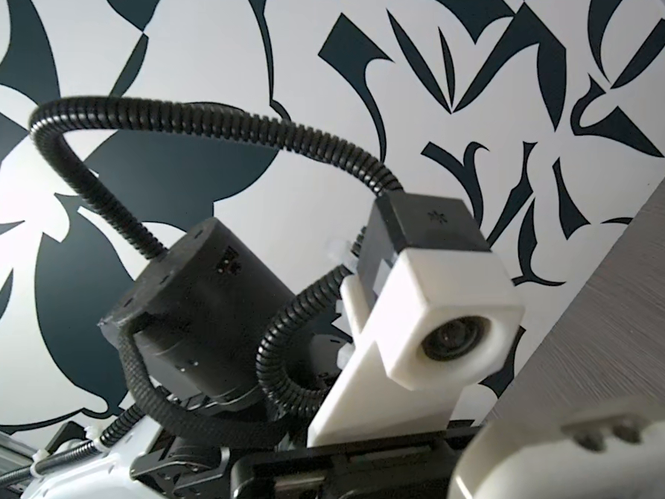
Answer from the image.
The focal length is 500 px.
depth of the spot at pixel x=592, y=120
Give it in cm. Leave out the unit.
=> 69.6
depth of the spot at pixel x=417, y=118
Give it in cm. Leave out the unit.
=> 69.7
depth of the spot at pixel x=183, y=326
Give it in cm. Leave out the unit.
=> 20.5
